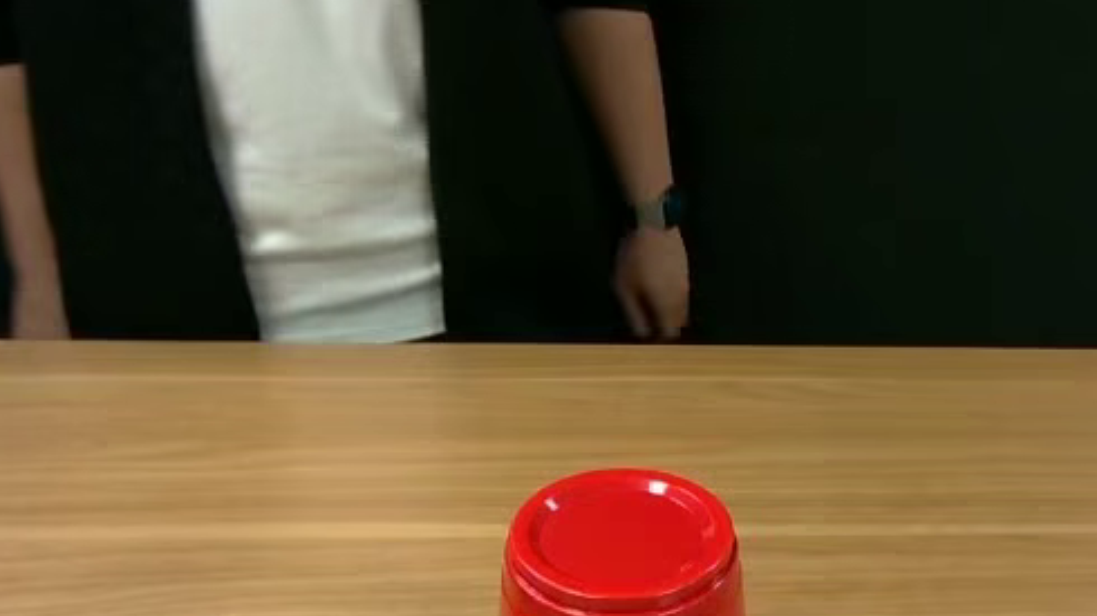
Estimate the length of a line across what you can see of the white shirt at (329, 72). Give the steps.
Actual size ≈ 15.4 cm
Edges: (205, 97), (422, 54)
Apparent size = sqrt((422 - 205)^2 + (97 - 54)^2) = 221 px
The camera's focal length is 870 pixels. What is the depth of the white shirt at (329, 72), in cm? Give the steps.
Depth = focal length * actual size / apparent size = 870 * 15.4 / 221 = 60.6 cm
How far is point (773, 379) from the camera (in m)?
0.586
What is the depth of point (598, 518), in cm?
24.1
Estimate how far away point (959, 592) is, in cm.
38.8
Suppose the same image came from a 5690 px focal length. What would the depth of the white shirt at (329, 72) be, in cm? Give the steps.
Depth = focal length * actual size / apparent size = 5690 * 15.4 / 221 = 396.5 cm
